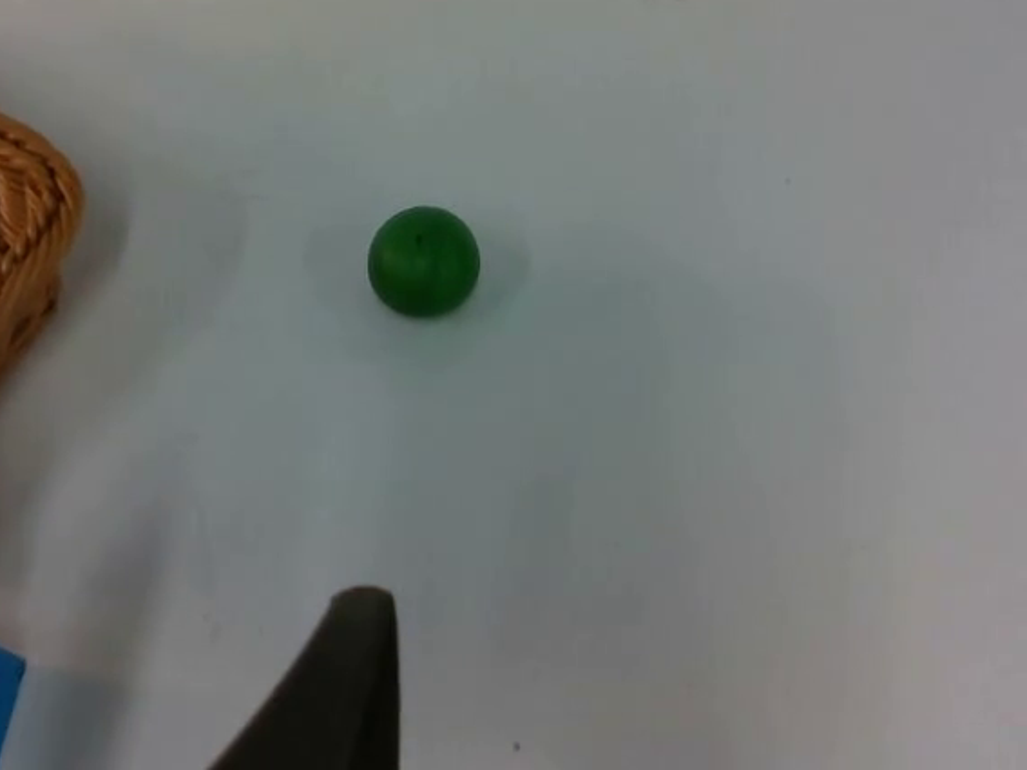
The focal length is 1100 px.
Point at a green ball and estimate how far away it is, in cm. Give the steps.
Location: (422, 261)
Opposite edges: (368, 262), (479, 262)
Span in pixels = 479 − 368 = 111 px
Real span ≈ 4.3 cm
Distance = focal length × real span ÷ span in pixels = 1100 × 4.3 ÷ 111 = 42.6 cm
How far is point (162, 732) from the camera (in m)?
0.382
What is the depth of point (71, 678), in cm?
39.2
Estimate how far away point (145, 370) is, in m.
0.446
